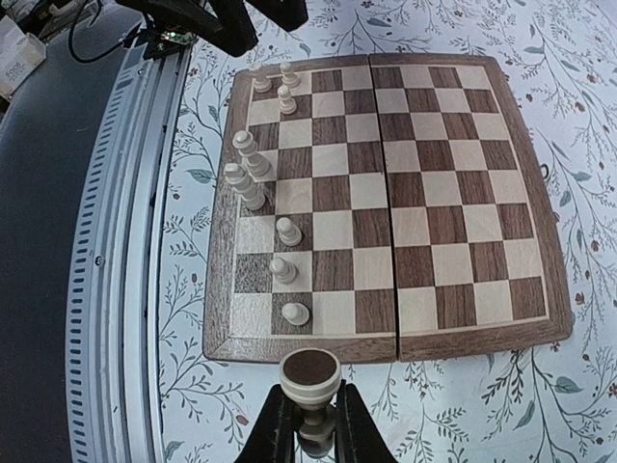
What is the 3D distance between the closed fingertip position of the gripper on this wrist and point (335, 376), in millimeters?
21

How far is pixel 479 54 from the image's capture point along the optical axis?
0.318m

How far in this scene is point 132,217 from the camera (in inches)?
12.14

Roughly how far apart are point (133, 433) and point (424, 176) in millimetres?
343

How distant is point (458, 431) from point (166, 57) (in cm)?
54.9

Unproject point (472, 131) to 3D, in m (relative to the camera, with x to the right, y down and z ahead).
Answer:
(0.143, -0.086, 0.256)

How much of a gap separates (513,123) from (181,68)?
1.305 ft

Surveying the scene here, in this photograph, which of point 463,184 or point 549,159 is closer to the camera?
point 463,184

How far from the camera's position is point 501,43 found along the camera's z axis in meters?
0.321

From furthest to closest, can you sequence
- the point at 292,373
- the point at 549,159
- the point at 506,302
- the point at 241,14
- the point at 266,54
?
the point at 266,54 > the point at 549,159 > the point at 506,302 > the point at 241,14 > the point at 292,373

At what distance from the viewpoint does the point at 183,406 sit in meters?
0.238

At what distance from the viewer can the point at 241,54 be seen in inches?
5.18

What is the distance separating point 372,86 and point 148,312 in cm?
29.6

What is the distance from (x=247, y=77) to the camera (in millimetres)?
318

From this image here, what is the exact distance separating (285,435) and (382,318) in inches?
6.37

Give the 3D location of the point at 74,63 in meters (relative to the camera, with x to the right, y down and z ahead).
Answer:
(-0.447, -0.315, 0.457)

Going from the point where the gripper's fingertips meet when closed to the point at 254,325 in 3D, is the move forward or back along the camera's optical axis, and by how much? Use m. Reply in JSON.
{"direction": "forward", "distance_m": 0.136}

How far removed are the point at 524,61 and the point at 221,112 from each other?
37.0 centimetres

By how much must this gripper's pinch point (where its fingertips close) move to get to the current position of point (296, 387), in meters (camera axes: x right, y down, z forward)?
(-0.005, -0.013, -0.017)

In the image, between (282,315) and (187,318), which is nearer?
(282,315)

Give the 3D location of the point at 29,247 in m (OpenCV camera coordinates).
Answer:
(-0.369, 0.024, 0.322)

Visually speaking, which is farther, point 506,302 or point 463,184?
point 463,184

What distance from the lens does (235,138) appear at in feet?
0.755

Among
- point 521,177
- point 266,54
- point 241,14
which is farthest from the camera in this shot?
point 266,54

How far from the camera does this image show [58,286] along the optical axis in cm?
29.4

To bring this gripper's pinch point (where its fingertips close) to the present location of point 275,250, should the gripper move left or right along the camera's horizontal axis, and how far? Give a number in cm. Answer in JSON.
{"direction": "left", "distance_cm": 2.8}

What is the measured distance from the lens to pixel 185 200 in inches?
11.97
